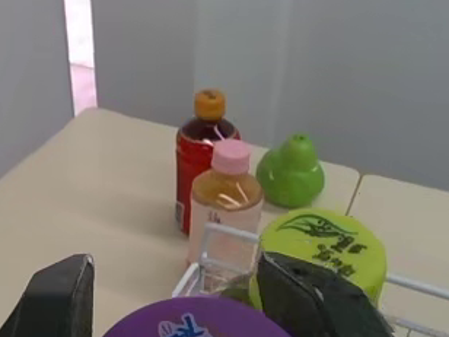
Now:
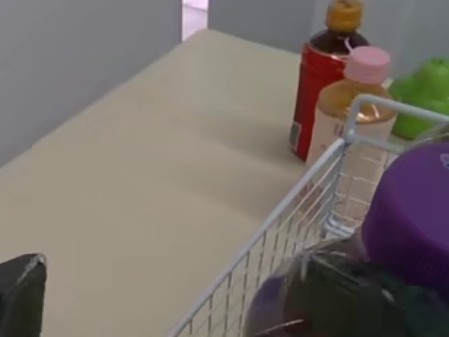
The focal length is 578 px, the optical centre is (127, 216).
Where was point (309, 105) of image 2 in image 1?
[186, 190]
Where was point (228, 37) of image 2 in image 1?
[114, 114]
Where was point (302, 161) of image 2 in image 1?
[186, 237]
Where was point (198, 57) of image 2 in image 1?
[87, 137]
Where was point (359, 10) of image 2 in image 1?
[222, 101]
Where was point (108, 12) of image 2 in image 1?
out of view
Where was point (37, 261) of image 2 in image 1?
on the gripper
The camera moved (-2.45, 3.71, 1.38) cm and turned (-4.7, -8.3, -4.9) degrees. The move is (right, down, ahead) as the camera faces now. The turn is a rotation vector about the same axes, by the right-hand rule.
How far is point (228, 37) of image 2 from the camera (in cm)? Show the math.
Match in image 1: (114, 114)
Lens distortion: small
Without the rotation = (114, 114) rotated by (4.7, 8.3, 4.9) degrees = (210, 66)
Shift in y = 66 - 37 = 29 px
Pixels from centre = 66 - 216 = -150 px
Depth = (focal length × move down - pixels from centre × move ahead) / shift = (578 × 3.71 - (-150) × 1.38) / 29 = (2144.38 - (-207)) / 29 = 2351.38 / 29 = 81.1 cm
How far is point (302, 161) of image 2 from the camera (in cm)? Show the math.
Match in image 1: (186, 237)
Lens distortion: small
Without the rotation = (186, 237) rotated by (4.7, 8.3, 4.9) degrees = (272, 198)
Shift in y = 198 - 161 = 37 px
Pixels from centre = 198 - 216 = -18 px
Depth = (focal length × move down - pixels from centre × move ahead) / shift = (578 × 3.71 - (-18) × 1.38) / 37 = (2144.38 - (-24.84)) / 37 = 2169.22 / 37 = 58.6 cm
